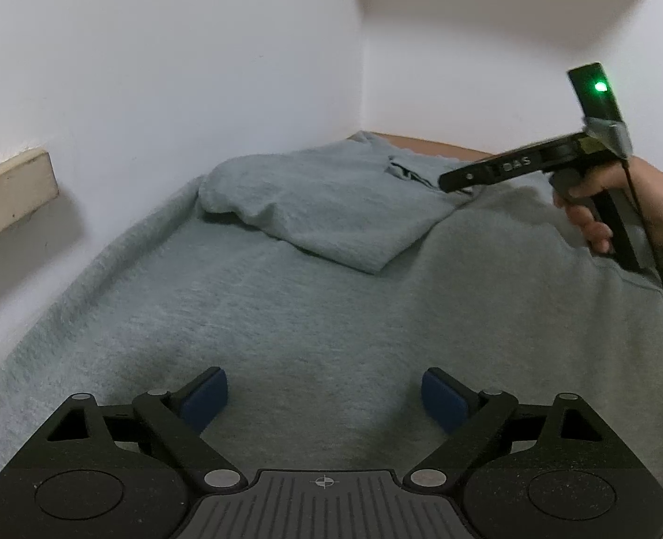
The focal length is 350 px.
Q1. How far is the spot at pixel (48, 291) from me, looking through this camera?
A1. Maybe 17.3 centimeters.

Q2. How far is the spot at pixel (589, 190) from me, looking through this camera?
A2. Maybe 22.9 centimeters.

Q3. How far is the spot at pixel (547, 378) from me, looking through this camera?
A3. Maybe 14.8 centimeters.

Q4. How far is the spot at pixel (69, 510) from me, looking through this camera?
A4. Maybe 3.6 centimeters.

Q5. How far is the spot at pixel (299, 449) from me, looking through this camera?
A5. Maybe 12.7 centimeters.

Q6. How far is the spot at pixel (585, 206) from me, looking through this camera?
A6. Maybe 24.4 centimeters.

